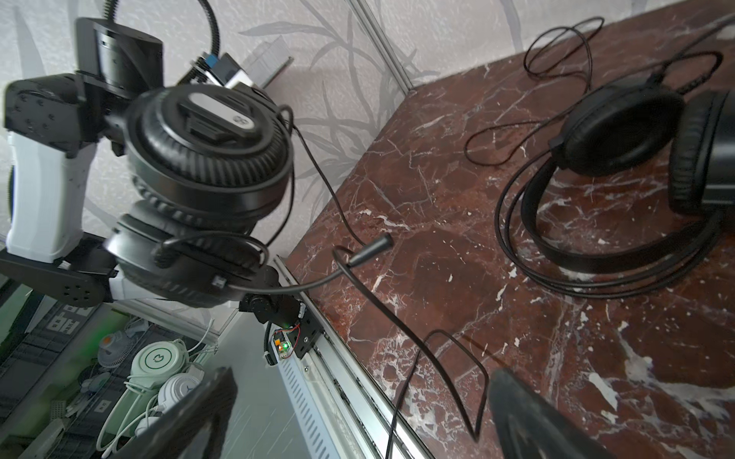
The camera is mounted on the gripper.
Which side of the earcup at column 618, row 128 do I put my fingers on to slide it farther from the gripper, right or left, in the camera view? Format: JSON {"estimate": "left"}
Starting at the headphones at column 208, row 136 and applying the offset to the earcup twice, on which side of the earcup do you land, left or right? Format: JSON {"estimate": "right"}
Say someone nudges the headphones straight away from the middle of the picture. Would it slide left or right? Format: JSON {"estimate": "left"}
